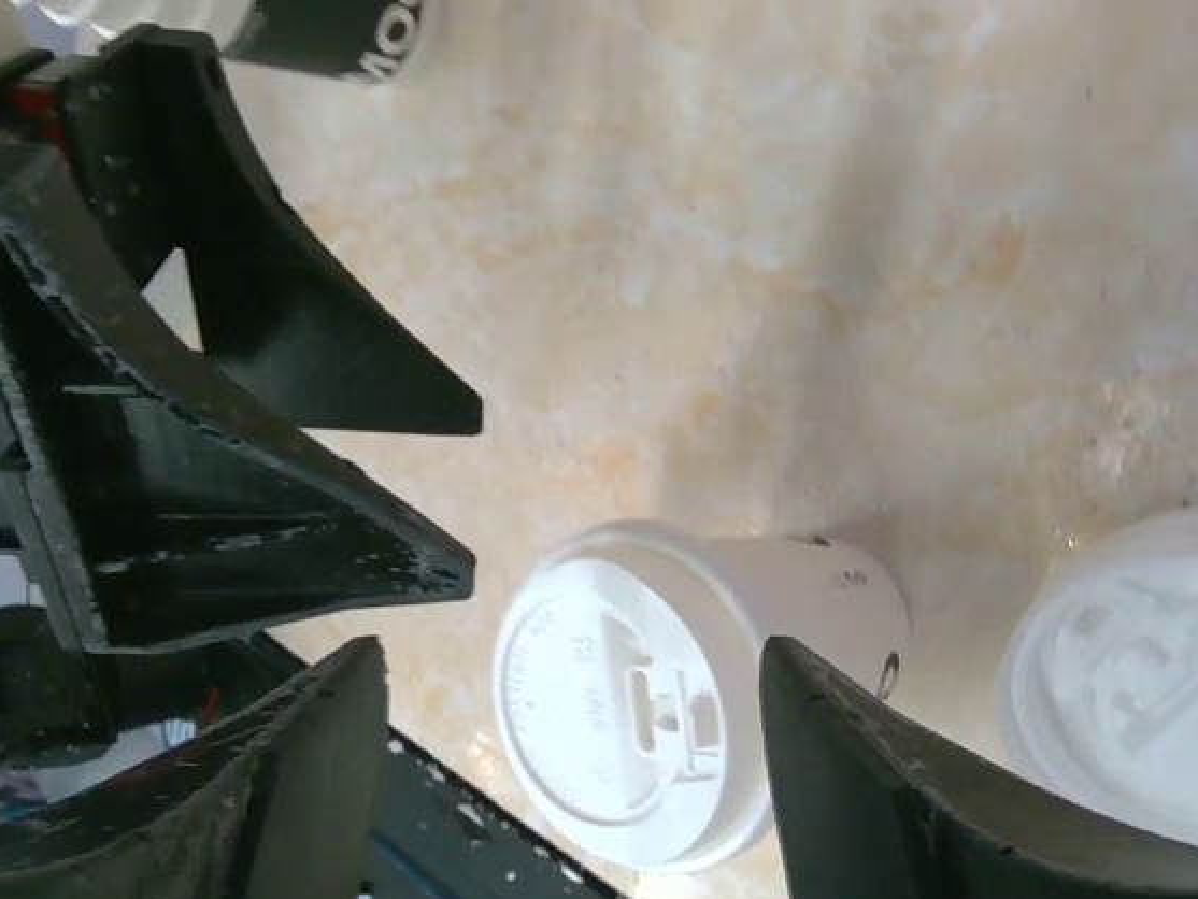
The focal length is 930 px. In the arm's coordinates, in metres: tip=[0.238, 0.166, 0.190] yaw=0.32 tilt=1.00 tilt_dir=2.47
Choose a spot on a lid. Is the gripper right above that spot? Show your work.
Lid: pixel (626, 736)
Spot straight below the gripper: (964, 553)
Offset right in the picture ≈ -0.041 m
Offset up in the picture ≈ -0.039 m
Picture right, in the arm's axes = (cos(yaw), sin(yaw)) = (cos(0.32), sin(0.32)) = (0.949, 0.315)
Picture up, in the arm's axes = (-sin(yaw), cos(yaw)) = (-0.315, 0.949)
Move = offset right * picture right + offset up * picture up = -0.041 * (0.949, 0.315) + (-0.039) * (-0.315, 0.949) = (-0.027, -0.050) m
New position = tip + move = (0.238, 0.166) + (-0.027, -0.050) = (0.211, 0.116) m
Length of the move = sqrt((-0.027)^2 + (-0.050)^2) = 0.057 m
Lined up (within 0.02 m)? 0.057 >= 0.02, so no
